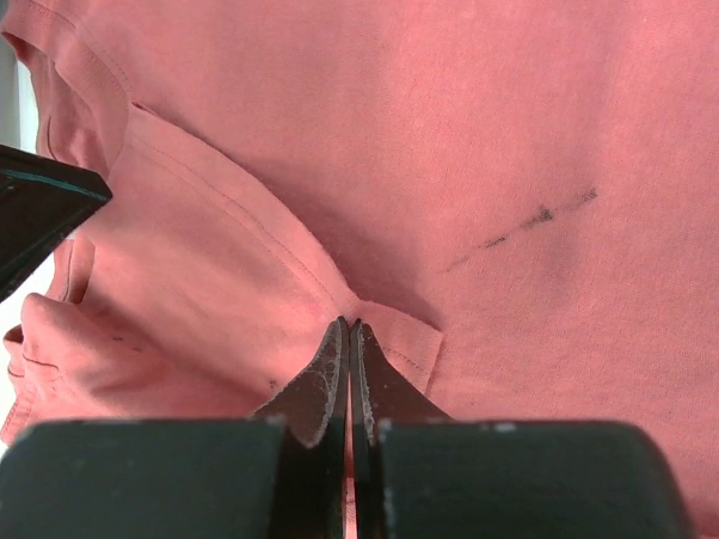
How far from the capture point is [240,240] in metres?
0.193

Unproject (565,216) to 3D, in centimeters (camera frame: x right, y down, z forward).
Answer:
(6.3, -1.6, 14.2)

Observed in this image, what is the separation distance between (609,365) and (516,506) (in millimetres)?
131

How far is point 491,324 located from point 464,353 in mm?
14

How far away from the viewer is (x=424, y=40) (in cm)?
15.2

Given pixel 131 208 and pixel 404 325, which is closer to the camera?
pixel 404 325

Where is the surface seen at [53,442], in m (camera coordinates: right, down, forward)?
(-0.022, 0.013, 0.033)

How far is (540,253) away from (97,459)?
138 mm

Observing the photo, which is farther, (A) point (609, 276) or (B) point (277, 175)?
(B) point (277, 175)

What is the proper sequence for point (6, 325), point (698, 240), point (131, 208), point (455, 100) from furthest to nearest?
point (6, 325) → point (131, 208) → point (455, 100) → point (698, 240)

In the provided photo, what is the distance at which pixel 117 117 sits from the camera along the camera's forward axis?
212 mm

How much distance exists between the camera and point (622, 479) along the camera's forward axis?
0.031m

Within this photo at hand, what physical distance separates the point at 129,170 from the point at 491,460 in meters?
0.221

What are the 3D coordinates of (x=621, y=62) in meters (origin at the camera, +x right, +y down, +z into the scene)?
(0.074, -0.058, 0.130)

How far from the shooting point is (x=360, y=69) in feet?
0.536

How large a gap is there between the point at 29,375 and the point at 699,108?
31.2cm

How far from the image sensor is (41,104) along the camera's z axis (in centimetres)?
23.7

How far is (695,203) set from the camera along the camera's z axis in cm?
12.7

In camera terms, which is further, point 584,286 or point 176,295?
point 176,295

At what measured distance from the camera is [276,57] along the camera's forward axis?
0.581 feet

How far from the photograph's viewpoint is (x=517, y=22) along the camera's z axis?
0.140 m

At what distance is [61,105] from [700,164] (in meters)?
0.266

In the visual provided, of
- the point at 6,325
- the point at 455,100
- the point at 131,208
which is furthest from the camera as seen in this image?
the point at 6,325
